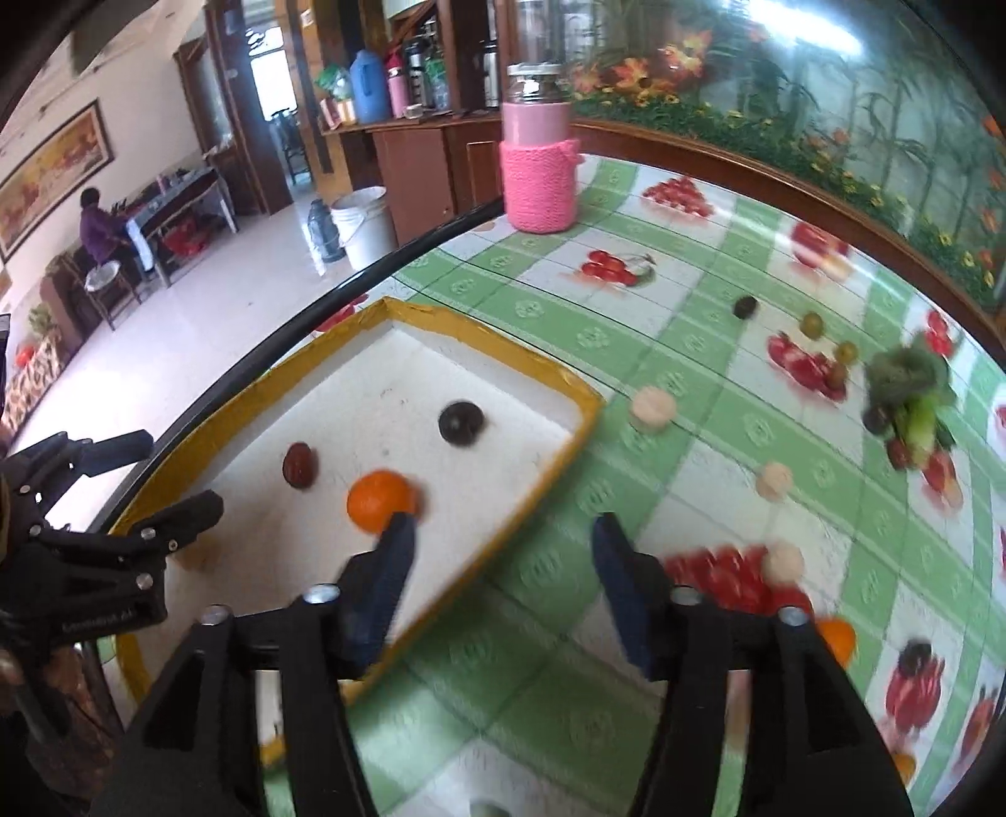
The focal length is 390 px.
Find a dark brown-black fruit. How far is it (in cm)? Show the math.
Pixel: (463, 418)
Endpoints: (448, 442), (471, 403)
Size in the image = sqrt((471 - 448)**2 + (442 - 403)**2) = 45 px
True size ~ 2.5 cm
Depth = focal length * true size / size in the image = 390 * 2.5 / 45 = 21.7 cm
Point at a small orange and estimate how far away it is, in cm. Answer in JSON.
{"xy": [382, 492], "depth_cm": 17.7}
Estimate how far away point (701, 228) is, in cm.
36.8
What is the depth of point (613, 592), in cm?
9.0
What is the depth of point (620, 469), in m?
0.206
